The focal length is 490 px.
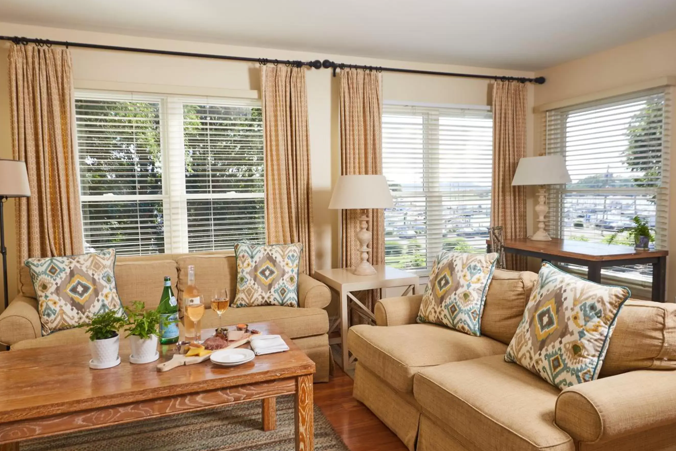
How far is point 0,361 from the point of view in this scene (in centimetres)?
221

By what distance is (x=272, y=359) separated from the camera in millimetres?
2127

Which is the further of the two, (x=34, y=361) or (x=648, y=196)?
(x=648, y=196)

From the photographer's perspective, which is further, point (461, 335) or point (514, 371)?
point (461, 335)

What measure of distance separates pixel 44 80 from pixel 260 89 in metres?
1.50

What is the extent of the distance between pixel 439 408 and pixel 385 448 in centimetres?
52

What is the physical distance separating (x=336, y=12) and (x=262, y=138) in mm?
1226

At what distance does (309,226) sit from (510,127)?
7.35ft

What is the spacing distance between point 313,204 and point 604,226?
252 centimetres

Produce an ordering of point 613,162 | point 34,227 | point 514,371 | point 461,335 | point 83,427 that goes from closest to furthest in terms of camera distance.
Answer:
point 83,427, point 514,371, point 461,335, point 34,227, point 613,162

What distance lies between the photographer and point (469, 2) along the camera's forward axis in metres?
3.06

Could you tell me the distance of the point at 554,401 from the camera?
6.02 feet

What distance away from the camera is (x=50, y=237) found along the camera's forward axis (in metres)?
3.49

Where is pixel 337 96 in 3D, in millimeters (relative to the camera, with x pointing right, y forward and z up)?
(-3, 4259, 1121)

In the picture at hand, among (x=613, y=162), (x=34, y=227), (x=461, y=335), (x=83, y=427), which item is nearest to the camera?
(x=83, y=427)

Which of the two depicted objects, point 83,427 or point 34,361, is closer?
point 83,427

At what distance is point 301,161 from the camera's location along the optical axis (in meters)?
4.04

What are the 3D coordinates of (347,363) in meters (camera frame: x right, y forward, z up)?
(0.07, 3.48, -0.98)

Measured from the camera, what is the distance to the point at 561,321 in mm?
1954

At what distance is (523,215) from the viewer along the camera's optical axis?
15.9ft

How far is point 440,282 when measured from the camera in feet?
9.39

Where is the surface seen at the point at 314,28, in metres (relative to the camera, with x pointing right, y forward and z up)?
(-0.17, 3.54, 1.42)

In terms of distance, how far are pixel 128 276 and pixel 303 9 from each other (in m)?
2.14
